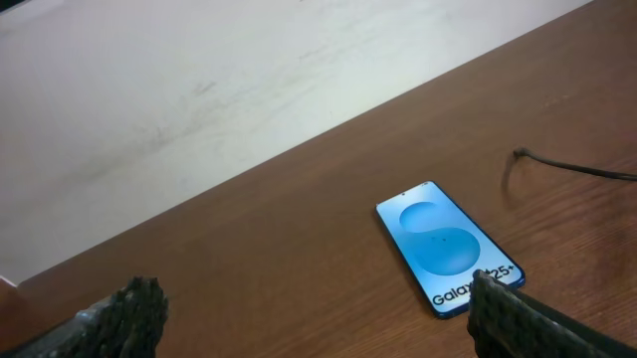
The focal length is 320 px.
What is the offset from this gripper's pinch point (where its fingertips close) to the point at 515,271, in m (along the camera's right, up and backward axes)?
(0.154, -0.038, -0.154)

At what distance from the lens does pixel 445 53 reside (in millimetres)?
620

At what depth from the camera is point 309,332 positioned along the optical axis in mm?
289

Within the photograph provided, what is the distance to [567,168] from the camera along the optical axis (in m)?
0.323

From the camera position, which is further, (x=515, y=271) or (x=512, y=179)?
(x=512, y=179)

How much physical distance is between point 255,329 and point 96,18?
506 mm

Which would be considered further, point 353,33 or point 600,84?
point 353,33

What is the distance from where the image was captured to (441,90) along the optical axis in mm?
584

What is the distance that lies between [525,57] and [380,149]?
0.321 metres

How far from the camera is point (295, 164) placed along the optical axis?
0.577 metres

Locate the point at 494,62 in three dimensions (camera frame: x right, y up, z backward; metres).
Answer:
(0.324, 0.217, -0.593)

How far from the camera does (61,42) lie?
48.7 centimetres

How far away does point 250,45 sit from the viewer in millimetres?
542

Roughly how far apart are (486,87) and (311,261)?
1.341ft

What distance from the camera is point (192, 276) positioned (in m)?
0.428

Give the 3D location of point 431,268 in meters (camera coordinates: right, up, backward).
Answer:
(0.099, -0.078, -0.284)

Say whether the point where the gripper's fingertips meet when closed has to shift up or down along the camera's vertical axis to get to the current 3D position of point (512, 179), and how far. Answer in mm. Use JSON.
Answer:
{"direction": "up", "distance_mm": 34}

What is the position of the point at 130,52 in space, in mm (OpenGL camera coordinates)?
(-300, 203, -510)

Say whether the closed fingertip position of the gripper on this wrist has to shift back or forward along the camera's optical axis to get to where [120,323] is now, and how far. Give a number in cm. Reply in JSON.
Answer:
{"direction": "back", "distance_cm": 2.0}

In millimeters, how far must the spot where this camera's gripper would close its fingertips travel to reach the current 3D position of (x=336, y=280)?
241

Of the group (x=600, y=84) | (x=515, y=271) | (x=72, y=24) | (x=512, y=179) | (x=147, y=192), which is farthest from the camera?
(x=147, y=192)

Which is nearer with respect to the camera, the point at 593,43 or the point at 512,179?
the point at 512,179

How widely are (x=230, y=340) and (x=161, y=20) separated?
1.556 ft

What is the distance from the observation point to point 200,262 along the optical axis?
44.8cm

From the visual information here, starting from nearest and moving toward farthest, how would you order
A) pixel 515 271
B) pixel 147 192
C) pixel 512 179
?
1. pixel 515 271
2. pixel 512 179
3. pixel 147 192

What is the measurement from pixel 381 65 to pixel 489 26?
0.223 meters

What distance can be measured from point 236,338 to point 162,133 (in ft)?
1.316
